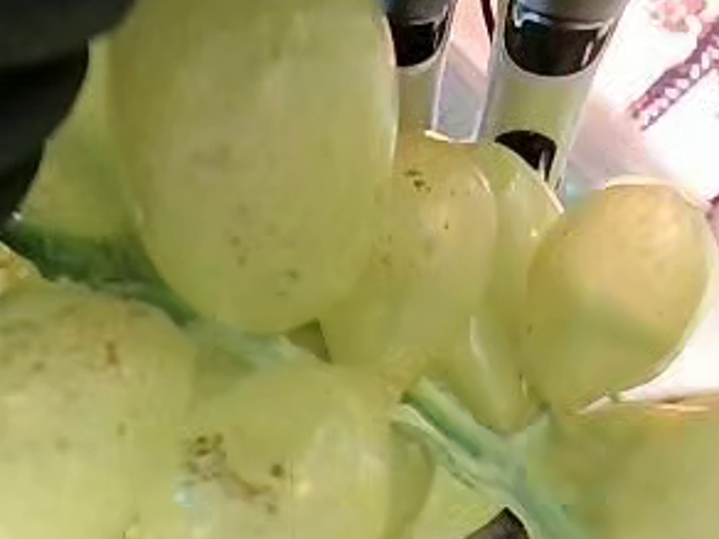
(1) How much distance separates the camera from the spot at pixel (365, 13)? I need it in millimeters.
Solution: About 71 millimeters.
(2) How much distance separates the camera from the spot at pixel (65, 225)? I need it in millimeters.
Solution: About 75 millimeters.
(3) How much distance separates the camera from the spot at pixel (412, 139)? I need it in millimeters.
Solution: About 93 millimeters.
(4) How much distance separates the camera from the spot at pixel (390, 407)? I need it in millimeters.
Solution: About 82 millimeters.
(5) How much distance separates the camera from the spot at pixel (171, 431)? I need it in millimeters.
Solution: About 69 millimeters.
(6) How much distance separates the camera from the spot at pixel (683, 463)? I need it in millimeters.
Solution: About 69 millimeters.
